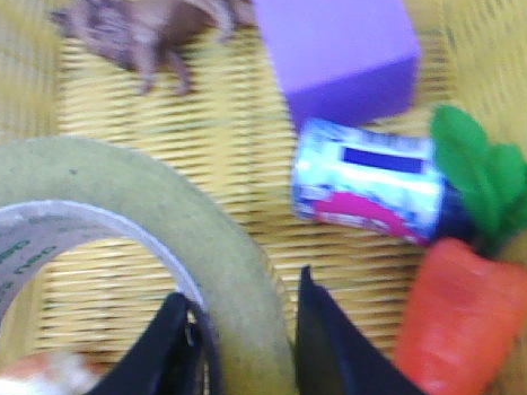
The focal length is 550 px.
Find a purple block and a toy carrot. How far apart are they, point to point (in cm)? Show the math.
Purple block: at (334, 23), depth ≈ 24.1 cm
Toy carrot: at (470, 306), depth ≈ 19.9 cm
Offset across the image ≈ 12.0 cm
Depth offset = 24.1 − 19.9 = 4.2 cm
Distance = √(offset across the image² + depth offset²) = √(12.0² + 4.2²) = 12.7 cm
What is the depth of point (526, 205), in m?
0.209
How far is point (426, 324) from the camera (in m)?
0.207
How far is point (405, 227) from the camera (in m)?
0.236
